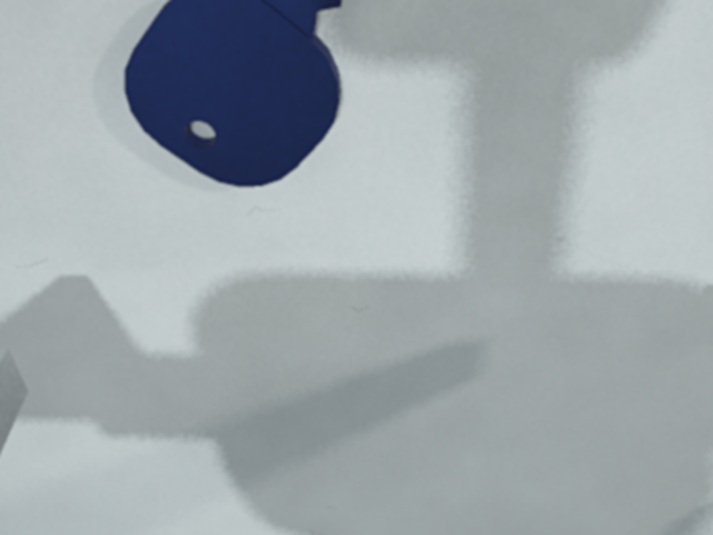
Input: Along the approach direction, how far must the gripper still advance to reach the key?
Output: 1.9 centimeters
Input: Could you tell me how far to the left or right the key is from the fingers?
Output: 1.4 centimeters to the left
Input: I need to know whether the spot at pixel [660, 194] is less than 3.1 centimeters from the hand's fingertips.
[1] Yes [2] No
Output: 2
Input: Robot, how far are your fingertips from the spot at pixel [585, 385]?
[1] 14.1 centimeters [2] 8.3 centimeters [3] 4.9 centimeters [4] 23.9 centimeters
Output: 3
